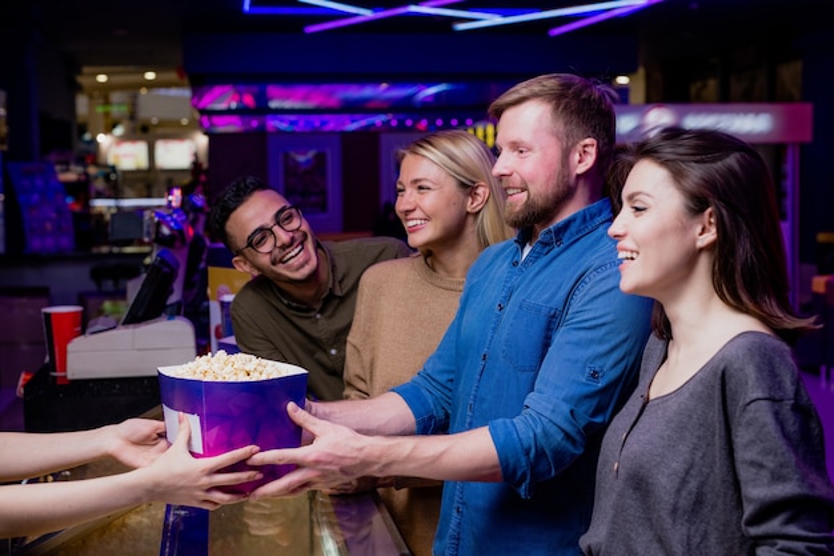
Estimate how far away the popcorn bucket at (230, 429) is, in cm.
165.7
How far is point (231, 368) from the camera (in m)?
1.72
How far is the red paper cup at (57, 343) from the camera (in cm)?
361.7
